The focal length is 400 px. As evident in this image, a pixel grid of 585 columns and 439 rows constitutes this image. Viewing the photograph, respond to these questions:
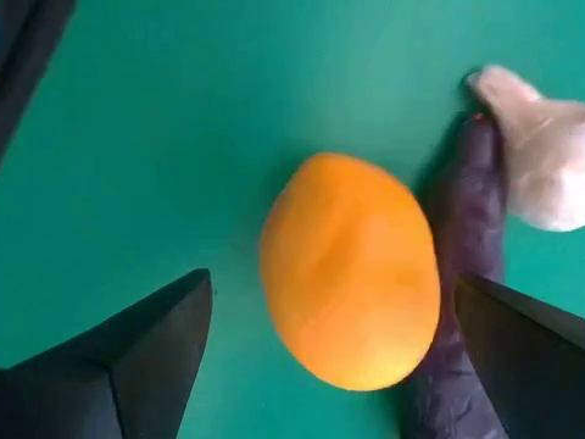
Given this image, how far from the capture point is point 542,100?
5.23 inches

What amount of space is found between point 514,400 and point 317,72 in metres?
0.120

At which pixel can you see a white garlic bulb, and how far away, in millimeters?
[570, 146], 120 millimeters

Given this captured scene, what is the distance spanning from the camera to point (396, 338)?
109 millimetres

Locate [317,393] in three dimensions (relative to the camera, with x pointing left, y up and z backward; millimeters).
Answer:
(-11, -78, -176)

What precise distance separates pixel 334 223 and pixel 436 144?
0.072 meters

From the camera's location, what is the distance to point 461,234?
0.140 meters

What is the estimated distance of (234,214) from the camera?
0.156 meters

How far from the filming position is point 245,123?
0.488 feet

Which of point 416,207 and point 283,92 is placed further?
point 283,92

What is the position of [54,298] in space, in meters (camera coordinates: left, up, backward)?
(0.097, -0.032, -0.159)

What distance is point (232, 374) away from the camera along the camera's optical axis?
171 millimetres

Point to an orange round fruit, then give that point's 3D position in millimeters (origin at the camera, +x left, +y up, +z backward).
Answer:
(351, 268), at (-16, -13, -105)

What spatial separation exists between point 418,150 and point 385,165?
0.047 ft

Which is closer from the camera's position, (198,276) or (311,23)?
(198,276)

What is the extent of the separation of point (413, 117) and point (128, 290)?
13.4 cm

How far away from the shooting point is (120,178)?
15.1 centimetres

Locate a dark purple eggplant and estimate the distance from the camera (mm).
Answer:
(467, 244), 140 mm

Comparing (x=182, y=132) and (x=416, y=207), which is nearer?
(x=416, y=207)

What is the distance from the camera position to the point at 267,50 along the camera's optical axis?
0.471 feet
